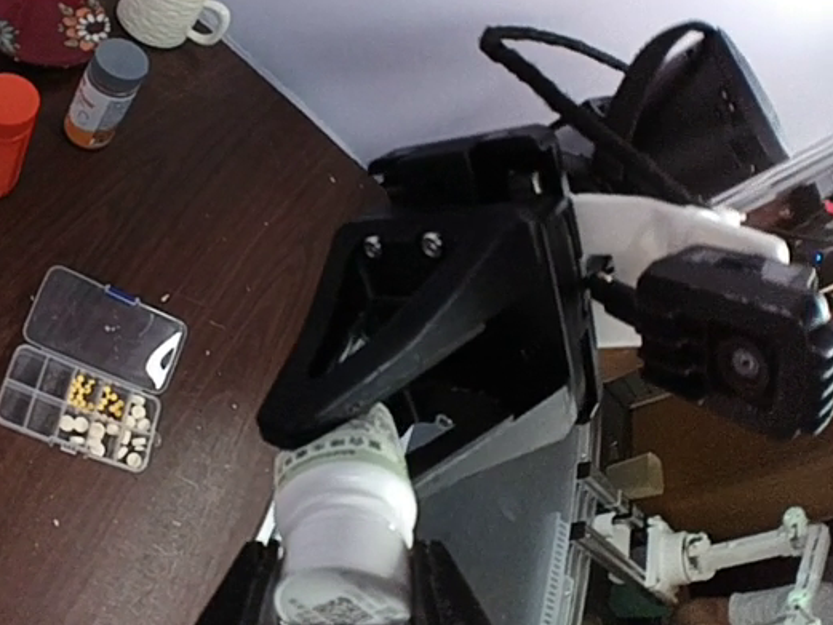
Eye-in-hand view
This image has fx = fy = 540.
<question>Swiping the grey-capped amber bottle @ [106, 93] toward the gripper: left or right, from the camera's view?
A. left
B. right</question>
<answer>B. right</answer>
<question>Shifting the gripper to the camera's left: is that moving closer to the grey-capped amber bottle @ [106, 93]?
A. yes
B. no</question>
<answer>A. yes</answer>
